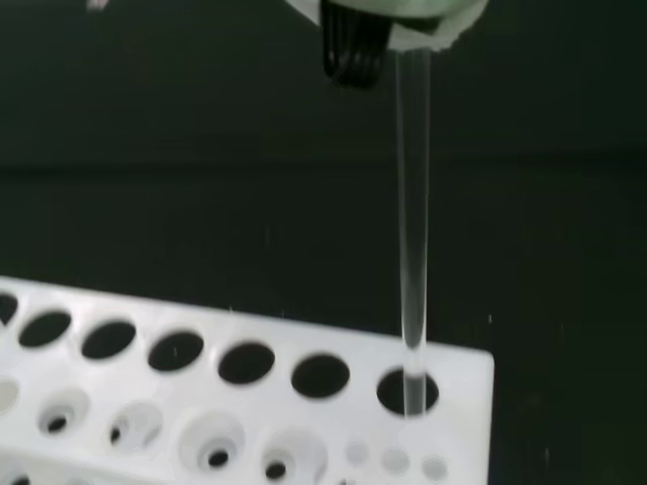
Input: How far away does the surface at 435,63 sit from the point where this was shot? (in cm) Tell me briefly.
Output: Close to 55.2 centimetres.
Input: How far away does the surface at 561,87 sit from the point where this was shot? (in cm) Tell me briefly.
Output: Close to 50.6 centimetres.
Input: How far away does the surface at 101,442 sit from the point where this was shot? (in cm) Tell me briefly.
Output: Close to 21.0 centimetres.
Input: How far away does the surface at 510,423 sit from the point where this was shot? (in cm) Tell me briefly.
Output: Close to 29.9 centimetres.
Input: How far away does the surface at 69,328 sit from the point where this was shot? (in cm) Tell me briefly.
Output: Close to 26.0 centimetres.
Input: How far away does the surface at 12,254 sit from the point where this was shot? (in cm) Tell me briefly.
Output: Close to 41.2 centimetres.
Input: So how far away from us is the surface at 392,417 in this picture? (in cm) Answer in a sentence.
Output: It's about 20.8 centimetres away.
